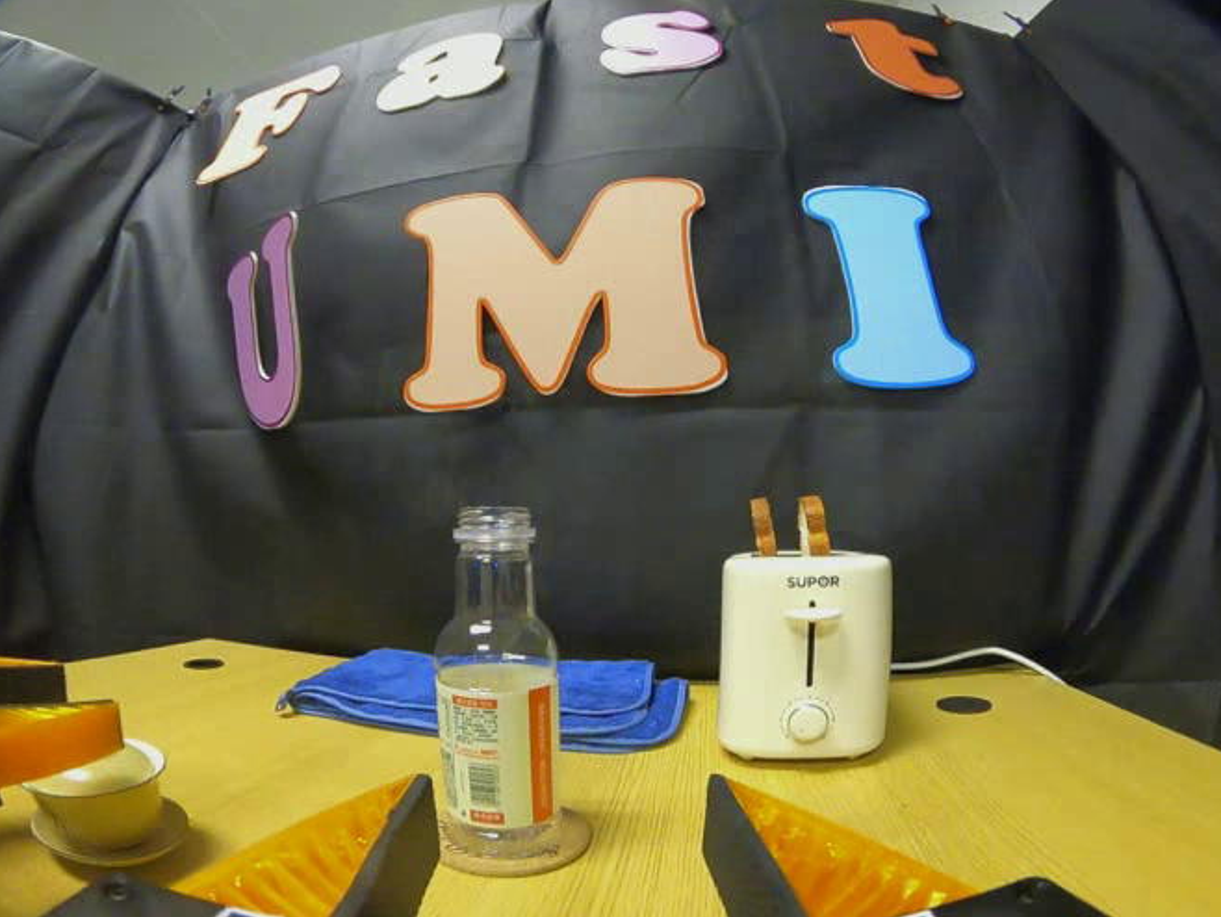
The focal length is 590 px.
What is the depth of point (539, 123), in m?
0.620
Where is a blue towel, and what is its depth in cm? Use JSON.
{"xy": [624, 713], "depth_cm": 46.3}
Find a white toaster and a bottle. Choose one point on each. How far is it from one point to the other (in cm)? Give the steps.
White toaster: pixel (804, 602), depth: about 36.8 cm
Bottle: pixel (500, 708), depth: about 25.2 cm
Difference across the image: about 18.5 cm
Depth difference = 36.8 - 25.2 = 11.6 cm
Straight-line distance = sqrt(difference across the image^2 + depth difference^2) = sqrt(18.5^2 + 11.6^2) = 21.8 cm
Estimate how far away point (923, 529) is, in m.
0.554
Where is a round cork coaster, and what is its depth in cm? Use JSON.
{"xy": [574, 834], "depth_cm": 28.6}
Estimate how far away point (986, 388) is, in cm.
52.0
